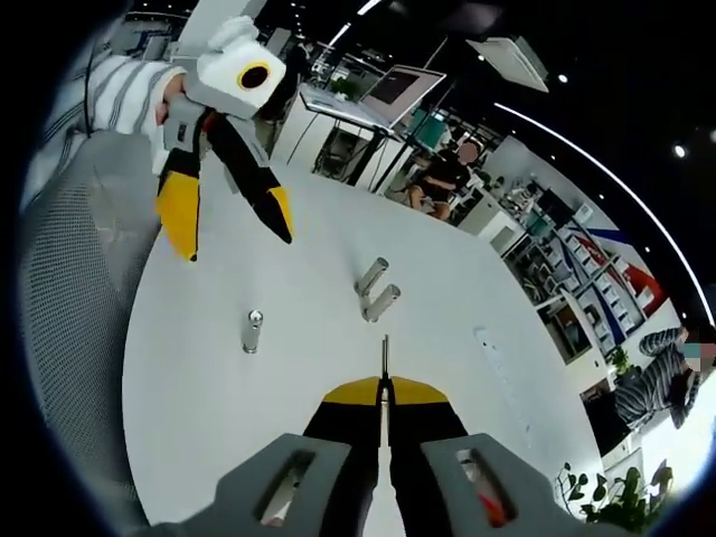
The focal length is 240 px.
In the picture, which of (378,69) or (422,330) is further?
(378,69)

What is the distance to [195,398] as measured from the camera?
0.147 m

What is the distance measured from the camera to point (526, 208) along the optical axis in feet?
11.995

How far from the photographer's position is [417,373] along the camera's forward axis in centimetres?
30.9

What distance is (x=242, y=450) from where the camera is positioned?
0.141 metres

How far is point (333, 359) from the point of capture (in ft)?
0.852

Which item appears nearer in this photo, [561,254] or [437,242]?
[437,242]

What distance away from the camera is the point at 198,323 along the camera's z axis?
0.195 metres

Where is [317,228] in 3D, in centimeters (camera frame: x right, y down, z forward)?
(-9.9, -8.1, 40.9)

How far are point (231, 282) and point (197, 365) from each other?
0.365 feet

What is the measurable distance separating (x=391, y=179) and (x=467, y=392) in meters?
2.130

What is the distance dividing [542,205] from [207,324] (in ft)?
13.862

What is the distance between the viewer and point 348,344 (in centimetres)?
28.6

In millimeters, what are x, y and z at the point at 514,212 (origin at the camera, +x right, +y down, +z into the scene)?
(2637, -1165, 3786)

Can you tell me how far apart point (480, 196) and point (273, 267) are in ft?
12.141

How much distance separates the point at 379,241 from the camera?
491 mm

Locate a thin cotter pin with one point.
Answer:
(383,356)

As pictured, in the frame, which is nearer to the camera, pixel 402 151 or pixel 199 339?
pixel 199 339
